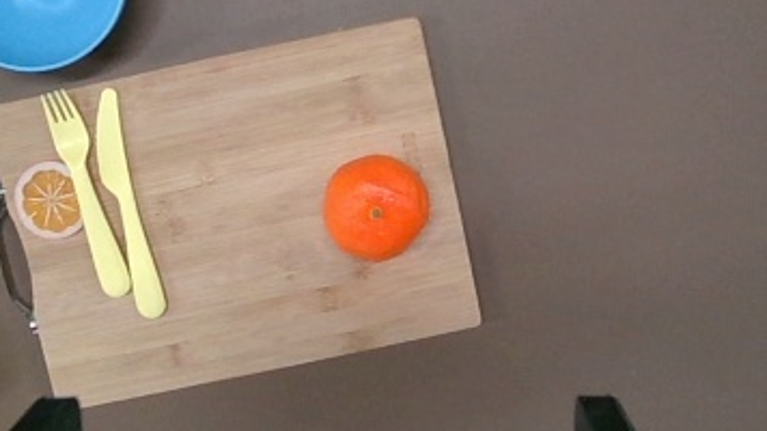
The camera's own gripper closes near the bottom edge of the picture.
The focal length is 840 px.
The left/right displacement of the orange near (x=373, y=197) relative to the tool tip is 0.3 centimeters to the right.
Only counting the approach direction, the orange near (x=373, y=197) is forward of the fingertip plane by 39.9 centimeters.
